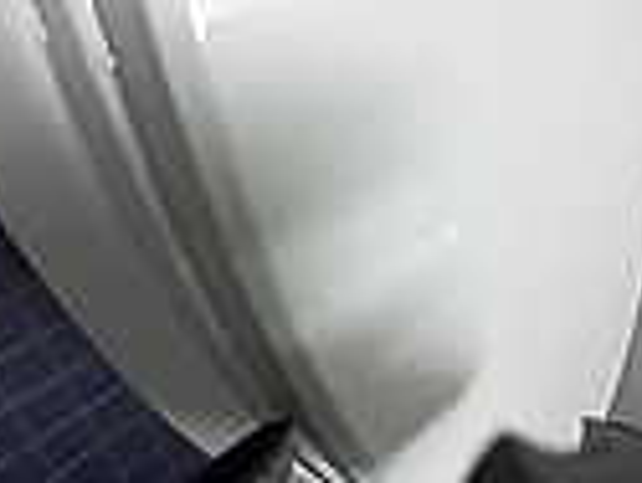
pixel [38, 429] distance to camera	20 in
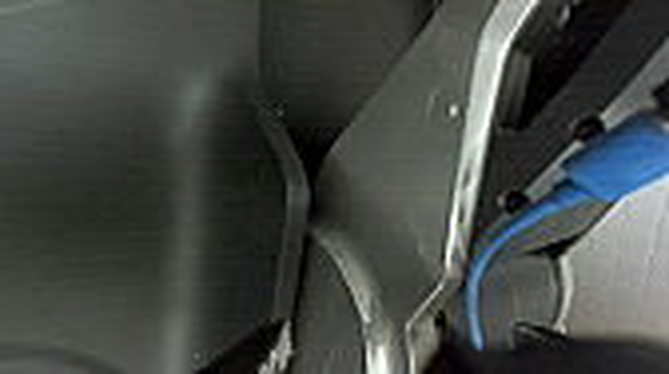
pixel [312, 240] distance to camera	6 in
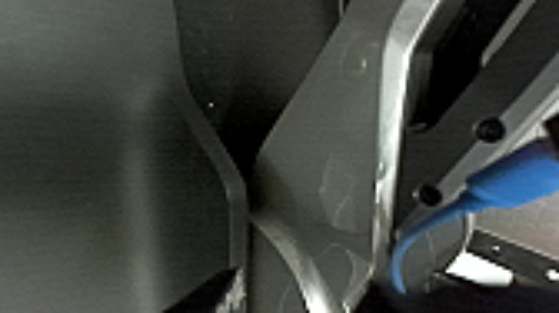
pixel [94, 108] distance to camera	5 in
